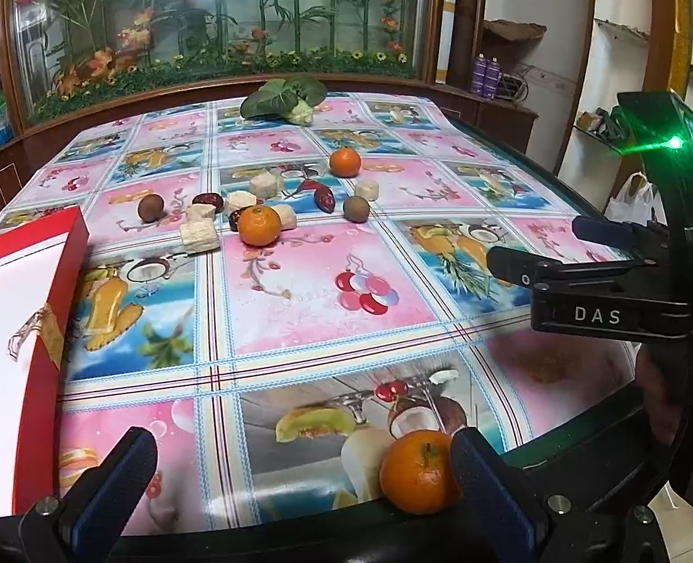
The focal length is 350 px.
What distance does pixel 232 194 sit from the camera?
0.947 feet

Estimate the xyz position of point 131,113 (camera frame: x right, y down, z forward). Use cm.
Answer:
(-78.3, -67.9, 105.1)

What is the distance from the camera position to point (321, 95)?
1.816 ft

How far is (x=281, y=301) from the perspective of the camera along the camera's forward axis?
213 mm

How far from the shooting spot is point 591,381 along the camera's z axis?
186mm

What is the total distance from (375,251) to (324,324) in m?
0.09

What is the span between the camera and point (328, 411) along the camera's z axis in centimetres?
15.6

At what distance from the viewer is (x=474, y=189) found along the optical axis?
15.57 inches

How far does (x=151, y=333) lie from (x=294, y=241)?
128mm

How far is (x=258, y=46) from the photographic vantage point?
1.16 meters

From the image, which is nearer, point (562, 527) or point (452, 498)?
point (562, 527)

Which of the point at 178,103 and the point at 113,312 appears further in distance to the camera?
the point at 178,103

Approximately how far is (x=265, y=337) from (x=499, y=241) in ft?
0.76

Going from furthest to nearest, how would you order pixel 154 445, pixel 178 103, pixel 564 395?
1. pixel 178 103
2. pixel 564 395
3. pixel 154 445

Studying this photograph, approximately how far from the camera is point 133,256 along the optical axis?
9.40 inches

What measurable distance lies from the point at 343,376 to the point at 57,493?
0.16 meters

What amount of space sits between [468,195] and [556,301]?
280 millimetres

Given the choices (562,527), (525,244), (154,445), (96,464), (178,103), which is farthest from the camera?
(178,103)

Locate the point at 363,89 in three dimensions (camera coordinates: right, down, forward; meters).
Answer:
(0.090, -0.817, 1.336)

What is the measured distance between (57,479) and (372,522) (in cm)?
14.6

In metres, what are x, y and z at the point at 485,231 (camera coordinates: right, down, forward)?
(0.133, -0.050, 0.316)

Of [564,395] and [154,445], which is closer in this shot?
[154,445]

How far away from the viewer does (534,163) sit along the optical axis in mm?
526
